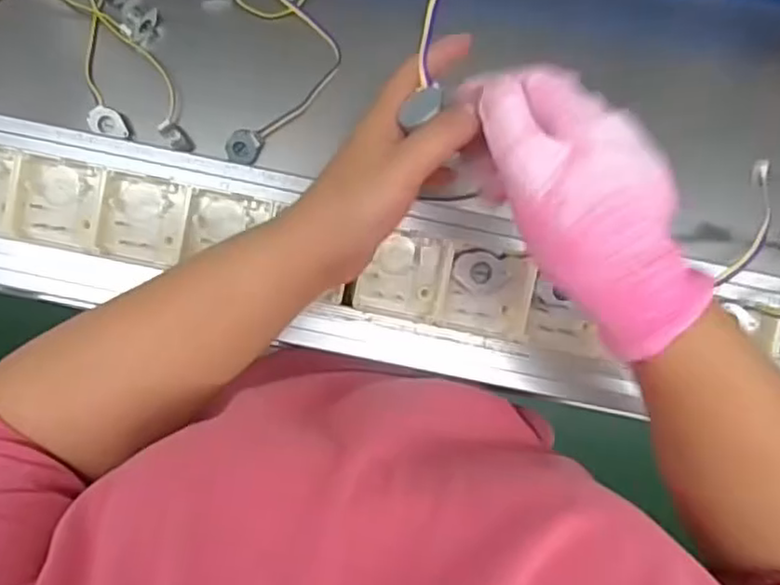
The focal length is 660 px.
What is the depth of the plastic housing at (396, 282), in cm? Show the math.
Endpoints: (354, 285), (437, 302)
Actual size ≈ 5.1 cm
Size in the image = √((437 - 354)² + (302 - 285)²) = 85 px
Depth = focal length × actual size / size in the image = 660 × 5.1 / 85 = 39.6 cm
